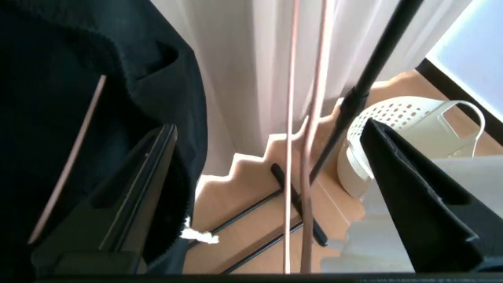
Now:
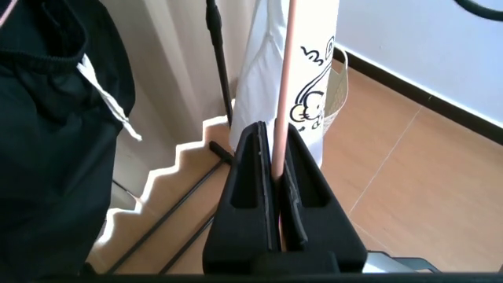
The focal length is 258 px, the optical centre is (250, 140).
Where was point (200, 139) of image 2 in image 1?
[262, 155]
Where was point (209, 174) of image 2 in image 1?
[264, 197]
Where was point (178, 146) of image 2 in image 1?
[236, 155]
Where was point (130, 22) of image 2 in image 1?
[232, 46]
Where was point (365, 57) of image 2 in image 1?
[492, 111]
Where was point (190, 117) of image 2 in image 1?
[261, 136]
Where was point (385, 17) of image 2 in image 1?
out of view
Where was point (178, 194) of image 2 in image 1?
[226, 209]
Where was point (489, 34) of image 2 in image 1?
out of view
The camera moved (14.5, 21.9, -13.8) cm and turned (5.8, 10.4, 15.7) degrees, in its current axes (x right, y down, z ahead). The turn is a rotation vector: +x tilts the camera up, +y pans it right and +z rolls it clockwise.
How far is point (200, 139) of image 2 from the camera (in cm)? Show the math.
Match in image 1: (262, 155)
Lens distortion: small
Without the rotation = (262, 155) rotated by (-5.8, -10.4, -15.7) degrees = (223, 184)
Parallax in y = 184 - 139 = 45 px
Pixels from centre = 184 - 140 = 44 px
Depth = (focal length · move down - pixels from centre · move ahead) / parallax = (258 · 21.9 - 44 · (-13.8)) / 45 = (5650.2 - (-607.2)) / 45 = 6257.4 / 45 = 139.1 cm
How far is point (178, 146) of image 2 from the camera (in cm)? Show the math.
Match in image 1: (236, 155)
Lens distortion: small
Without the rotation = (236, 155) rotated by (-5.8, -10.4, -15.7) degrees = (197, 192)
Parallax in y = 192 - 146 = 46 px
Pixels from centre = 192 - 140 = 52 px
Depth = (focal length · move down - pixels from centre · move ahead) / parallax = (258 · 21.9 - 52 · (-13.8)) / 46 = (5650.2 - (-717.6)) / 46 = 6367.8 / 46 = 138.4 cm
